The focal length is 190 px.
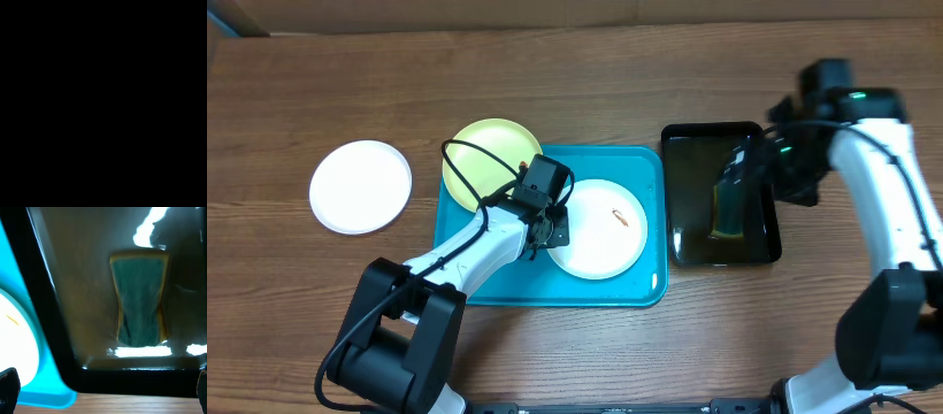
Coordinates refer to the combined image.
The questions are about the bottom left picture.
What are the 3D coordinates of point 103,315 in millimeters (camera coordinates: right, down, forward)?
(0, 7, 232)

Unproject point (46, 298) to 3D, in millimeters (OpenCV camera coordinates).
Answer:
(-70, -15, 230)

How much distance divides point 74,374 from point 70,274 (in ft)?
0.469

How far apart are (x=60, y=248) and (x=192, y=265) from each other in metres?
0.144

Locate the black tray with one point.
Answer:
(69, 351)

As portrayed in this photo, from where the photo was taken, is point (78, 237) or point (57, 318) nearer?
point (78, 237)

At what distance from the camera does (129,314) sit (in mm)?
197

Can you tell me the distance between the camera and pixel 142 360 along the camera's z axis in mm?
241

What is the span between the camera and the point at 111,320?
0.759 ft

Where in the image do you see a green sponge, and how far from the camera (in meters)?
(141, 302), 0.184 meters

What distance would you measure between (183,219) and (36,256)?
0.160 metres

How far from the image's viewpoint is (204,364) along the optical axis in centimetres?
21.5

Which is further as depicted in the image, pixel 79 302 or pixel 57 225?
pixel 79 302

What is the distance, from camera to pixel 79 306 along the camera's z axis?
0.781ft

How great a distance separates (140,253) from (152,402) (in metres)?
0.206

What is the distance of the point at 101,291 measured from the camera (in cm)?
22.1

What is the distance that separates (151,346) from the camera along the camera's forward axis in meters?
0.209

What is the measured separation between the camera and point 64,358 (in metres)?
0.257

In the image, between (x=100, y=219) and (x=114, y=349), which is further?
(x=114, y=349)
